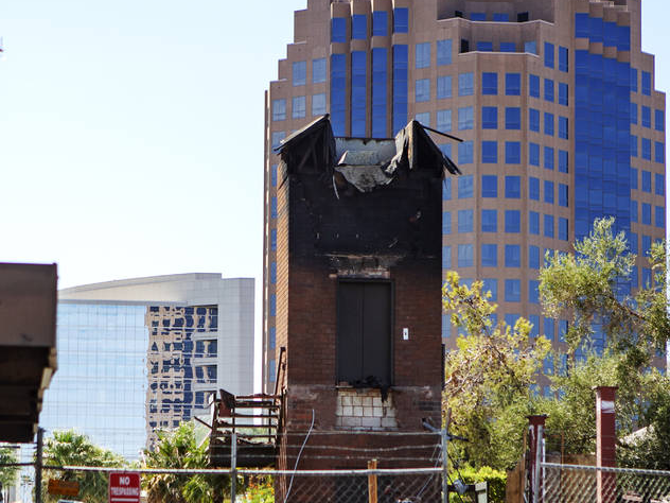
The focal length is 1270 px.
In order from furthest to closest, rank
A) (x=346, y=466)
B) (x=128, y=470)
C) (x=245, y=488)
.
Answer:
(x=245, y=488) > (x=346, y=466) > (x=128, y=470)

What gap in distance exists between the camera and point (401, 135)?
31558mm

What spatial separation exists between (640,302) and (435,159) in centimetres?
1520

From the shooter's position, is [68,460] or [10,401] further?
[68,460]

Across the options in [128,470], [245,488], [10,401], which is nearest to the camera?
[10,401]

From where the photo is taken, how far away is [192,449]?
3954 centimetres

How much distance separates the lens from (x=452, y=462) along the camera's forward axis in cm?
3557

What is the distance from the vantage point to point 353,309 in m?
30.2

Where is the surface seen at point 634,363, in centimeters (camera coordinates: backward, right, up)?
(-4205, 986, -368)

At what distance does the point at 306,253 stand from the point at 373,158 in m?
3.05

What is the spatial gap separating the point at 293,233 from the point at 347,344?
9.54ft

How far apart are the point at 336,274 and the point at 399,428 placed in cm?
389

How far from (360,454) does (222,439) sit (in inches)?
130

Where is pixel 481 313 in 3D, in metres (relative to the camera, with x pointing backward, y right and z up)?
(-65.93, 7.59, -3.21)

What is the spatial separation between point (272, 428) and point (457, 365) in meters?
30.9

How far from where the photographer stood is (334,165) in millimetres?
30369

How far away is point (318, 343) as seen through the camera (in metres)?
29.9

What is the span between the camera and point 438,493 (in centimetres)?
2993

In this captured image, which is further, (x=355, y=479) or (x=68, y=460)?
(x=68, y=460)

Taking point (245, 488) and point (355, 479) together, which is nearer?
point (355, 479)

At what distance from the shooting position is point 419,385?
30.2 meters

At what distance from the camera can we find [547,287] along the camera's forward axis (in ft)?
147

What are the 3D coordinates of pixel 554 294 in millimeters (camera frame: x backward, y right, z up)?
(-44857, 7736, -1510)
